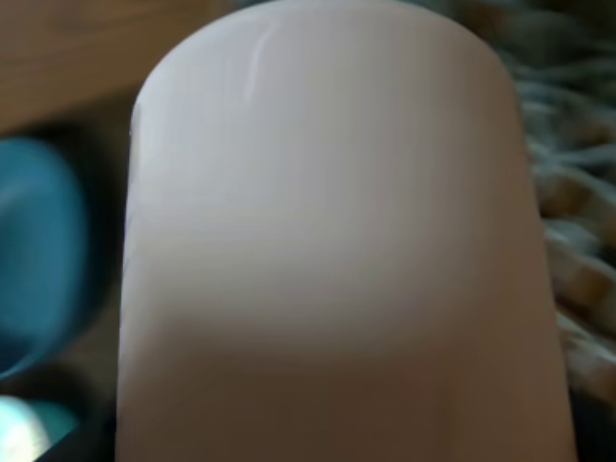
1. Please give distance of point (123, 415) from point (587, 82). Use centimeters. A rough figure will do.
about 32 cm
2. In terms of distance from the camera, does point (158, 344) exceed point (5, 185)? Yes or no?
no
3. Distance of point (185, 389) from the lens in centimeters? A rough figure will do.
about 7 cm
4. Point (366, 443) to point (5, 185), how far in centimeters? A rough figure will do.
about 55 cm
5. In terms of distance to the camera, which is greater: point (366, 443) or point (602, 135)?
point (602, 135)
6. I want to know how far point (123, 415) is from the camera. Use centimeters. A rough figure will do.
about 7 cm
